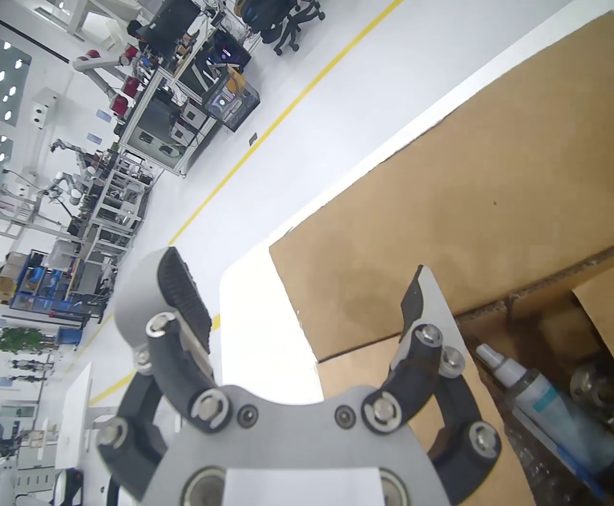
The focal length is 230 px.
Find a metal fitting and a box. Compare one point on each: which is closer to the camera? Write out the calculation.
Metal fitting: pixel (154, 329), depth ≈ 7.7 cm
Box: pixel (500, 199), depth ≈ 13.6 cm
Compare the depths: 7.7 < 13.6
Closer: metal fitting
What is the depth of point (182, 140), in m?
2.915
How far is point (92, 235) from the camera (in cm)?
397.7
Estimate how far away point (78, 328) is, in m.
4.458
